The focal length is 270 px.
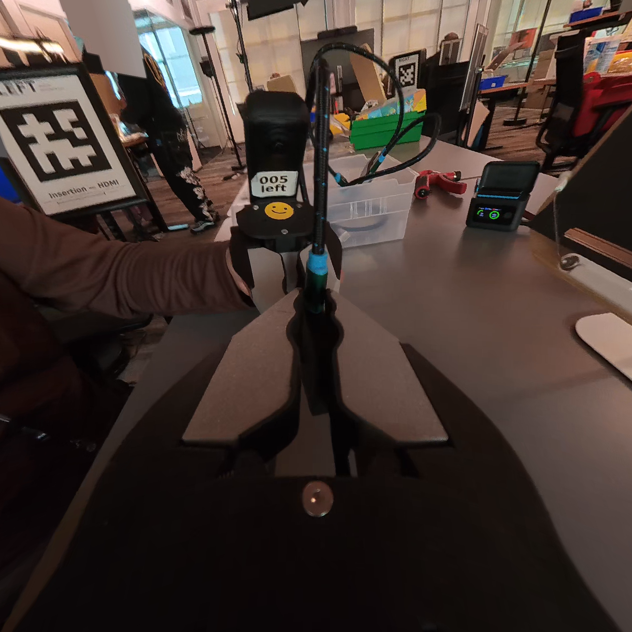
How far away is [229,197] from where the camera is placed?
3.665m

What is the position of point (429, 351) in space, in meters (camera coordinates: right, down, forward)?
(0.115, 0.036, 0.269)

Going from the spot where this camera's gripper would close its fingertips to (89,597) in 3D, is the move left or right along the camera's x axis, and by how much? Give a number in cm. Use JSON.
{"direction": "left", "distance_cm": 3.3}

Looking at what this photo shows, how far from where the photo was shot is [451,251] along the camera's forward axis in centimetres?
40.8

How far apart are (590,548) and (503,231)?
0.420 metres

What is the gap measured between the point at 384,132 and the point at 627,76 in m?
1.829

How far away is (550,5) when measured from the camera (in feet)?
12.927

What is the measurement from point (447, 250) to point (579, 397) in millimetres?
259

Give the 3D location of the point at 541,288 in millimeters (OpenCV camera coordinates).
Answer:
(271, -33, 318)

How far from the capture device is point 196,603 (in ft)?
0.125

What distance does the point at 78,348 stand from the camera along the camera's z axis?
479mm

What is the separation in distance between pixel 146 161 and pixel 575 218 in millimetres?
5773

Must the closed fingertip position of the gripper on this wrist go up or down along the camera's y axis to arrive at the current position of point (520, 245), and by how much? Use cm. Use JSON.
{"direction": "up", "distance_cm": 9.1}

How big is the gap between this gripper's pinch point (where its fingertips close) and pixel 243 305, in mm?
221

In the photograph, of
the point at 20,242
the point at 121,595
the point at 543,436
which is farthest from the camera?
the point at 20,242

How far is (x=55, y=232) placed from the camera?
13.49 inches

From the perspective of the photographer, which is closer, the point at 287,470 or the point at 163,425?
the point at 163,425

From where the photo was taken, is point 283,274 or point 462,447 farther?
point 283,274

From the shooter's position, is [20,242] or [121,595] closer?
[121,595]

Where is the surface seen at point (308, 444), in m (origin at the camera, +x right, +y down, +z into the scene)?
(-0.006, 0.104, 0.215)

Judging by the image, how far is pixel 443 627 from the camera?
0.120ft

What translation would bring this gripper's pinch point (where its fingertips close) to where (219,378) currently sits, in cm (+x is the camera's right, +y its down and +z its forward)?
(-2.9, 3.3, -7.2)

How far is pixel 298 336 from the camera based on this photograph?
107 mm

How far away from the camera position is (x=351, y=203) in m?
0.406

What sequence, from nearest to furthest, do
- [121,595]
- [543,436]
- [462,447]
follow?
[121,595] < [462,447] < [543,436]

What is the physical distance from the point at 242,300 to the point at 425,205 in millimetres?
455

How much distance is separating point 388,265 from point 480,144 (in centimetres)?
452.0
